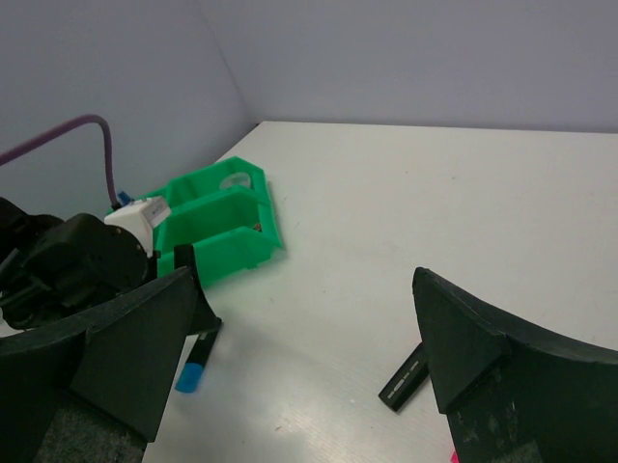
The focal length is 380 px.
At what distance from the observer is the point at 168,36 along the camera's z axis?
82.3 centimetres

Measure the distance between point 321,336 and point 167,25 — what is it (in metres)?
0.752

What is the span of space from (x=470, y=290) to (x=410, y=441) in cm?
18.2

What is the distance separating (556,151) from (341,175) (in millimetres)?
347

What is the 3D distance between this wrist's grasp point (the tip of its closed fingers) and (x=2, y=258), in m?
0.289

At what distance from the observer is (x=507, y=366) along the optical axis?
0.247 ft

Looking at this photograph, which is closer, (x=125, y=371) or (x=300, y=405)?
(x=125, y=371)

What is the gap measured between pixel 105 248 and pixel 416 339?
321 mm

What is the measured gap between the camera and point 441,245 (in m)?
0.506

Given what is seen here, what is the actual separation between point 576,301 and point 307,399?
302 millimetres

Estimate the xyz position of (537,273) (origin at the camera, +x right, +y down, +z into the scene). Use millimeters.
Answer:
(252, 51, 430)

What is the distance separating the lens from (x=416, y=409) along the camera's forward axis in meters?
0.365

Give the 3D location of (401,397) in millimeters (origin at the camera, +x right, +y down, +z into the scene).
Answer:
(82, 165, 368)

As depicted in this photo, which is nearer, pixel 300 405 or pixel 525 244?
pixel 300 405

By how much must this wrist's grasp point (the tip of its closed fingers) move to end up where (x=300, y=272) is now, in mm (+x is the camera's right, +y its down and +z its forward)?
(-18, 44, 405)

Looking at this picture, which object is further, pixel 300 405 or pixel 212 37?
pixel 212 37

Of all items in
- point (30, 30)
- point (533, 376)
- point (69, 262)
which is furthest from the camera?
point (30, 30)

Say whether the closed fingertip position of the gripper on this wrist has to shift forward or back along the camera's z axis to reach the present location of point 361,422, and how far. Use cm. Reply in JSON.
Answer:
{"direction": "forward", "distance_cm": 22.4}

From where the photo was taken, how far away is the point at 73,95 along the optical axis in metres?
0.705

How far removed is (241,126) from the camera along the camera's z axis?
1.034 m

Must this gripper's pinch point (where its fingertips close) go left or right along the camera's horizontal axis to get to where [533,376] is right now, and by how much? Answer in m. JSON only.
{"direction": "right", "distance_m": 0.044}

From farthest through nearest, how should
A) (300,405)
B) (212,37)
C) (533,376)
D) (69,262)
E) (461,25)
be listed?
(212,37), (461,25), (300,405), (69,262), (533,376)

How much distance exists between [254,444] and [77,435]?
1.184ft

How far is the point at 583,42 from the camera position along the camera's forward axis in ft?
1.678

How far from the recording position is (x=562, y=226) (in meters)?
0.467

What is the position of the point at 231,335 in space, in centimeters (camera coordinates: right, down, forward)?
(-11.6, 14.3, 50.9)

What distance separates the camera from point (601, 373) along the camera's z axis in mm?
50
